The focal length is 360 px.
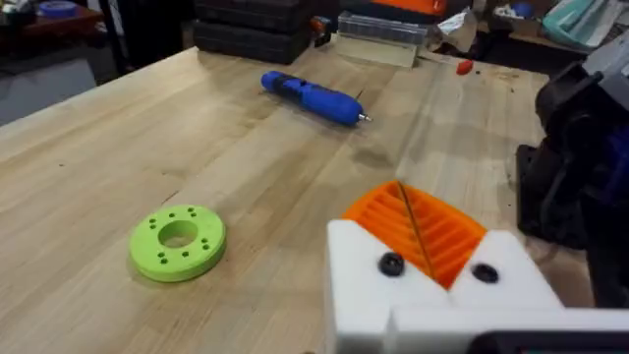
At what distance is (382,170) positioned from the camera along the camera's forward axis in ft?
1.613

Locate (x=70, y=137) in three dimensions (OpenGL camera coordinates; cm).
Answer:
(-34.6, 6.2, -51.2)

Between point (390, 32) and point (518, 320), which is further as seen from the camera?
point (390, 32)

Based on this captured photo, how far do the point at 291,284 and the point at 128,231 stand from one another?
0.184m

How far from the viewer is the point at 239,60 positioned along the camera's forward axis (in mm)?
790

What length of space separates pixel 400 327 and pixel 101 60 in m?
3.016

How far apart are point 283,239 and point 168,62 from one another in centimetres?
55.8

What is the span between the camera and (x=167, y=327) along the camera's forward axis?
0.973 ft

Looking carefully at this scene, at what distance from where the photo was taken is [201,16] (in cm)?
78.0

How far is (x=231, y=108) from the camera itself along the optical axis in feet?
1.997

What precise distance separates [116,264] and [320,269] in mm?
197

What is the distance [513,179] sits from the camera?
49.6 cm

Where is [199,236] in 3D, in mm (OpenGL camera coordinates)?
(-111, -55, -351)

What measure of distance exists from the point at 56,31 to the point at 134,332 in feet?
4.708

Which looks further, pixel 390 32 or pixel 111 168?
pixel 390 32

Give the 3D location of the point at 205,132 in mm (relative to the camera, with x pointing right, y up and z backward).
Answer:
(-161, 73, -543)

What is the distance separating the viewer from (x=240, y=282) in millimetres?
336

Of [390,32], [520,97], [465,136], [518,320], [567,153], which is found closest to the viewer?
[518,320]

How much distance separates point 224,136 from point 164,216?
199 millimetres

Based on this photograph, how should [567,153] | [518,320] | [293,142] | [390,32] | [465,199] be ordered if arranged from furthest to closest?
[390,32], [293,142], [465,199], [567,153], [518,320]

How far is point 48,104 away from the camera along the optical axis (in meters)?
1.358

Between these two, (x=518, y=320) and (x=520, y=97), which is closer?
(x=518, y=320)

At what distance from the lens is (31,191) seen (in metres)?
0.417
